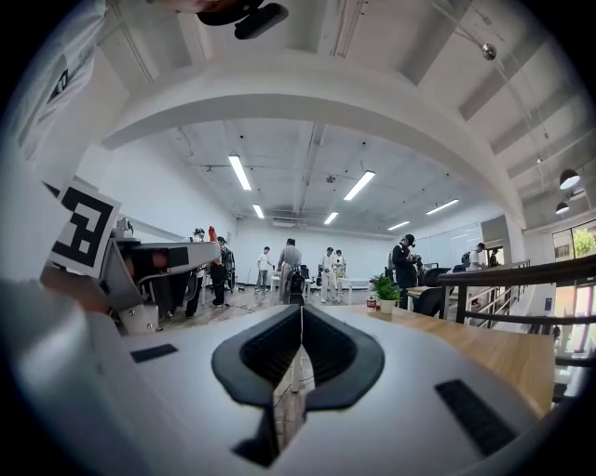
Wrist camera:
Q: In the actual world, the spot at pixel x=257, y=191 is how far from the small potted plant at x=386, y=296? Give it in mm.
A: 4756 millimeters.
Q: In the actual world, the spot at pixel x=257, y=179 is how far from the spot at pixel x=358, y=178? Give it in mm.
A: 3028 millimeters.
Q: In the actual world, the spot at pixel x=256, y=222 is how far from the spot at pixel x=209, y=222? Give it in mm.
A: 2353 millimeters.
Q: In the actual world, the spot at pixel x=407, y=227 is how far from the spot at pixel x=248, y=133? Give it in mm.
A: 7086 millimeters.
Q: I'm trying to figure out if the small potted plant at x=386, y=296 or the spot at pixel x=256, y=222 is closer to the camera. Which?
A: The small potted plant at x=386, y=296.
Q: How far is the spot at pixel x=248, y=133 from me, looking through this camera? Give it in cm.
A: 238.0 centimeters.
